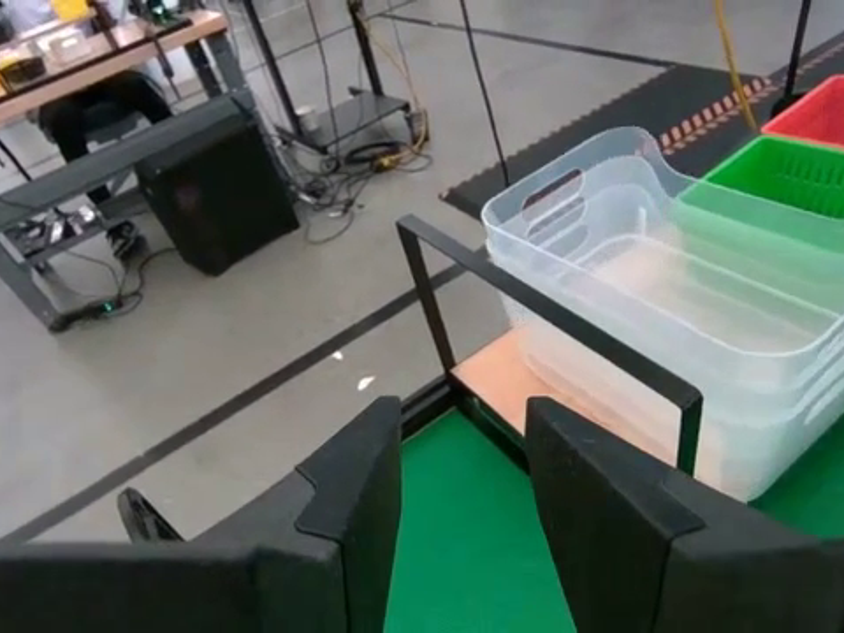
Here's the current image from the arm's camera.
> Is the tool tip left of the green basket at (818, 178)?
yes
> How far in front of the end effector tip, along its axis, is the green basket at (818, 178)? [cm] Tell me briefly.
I'd say 32 centimetres.
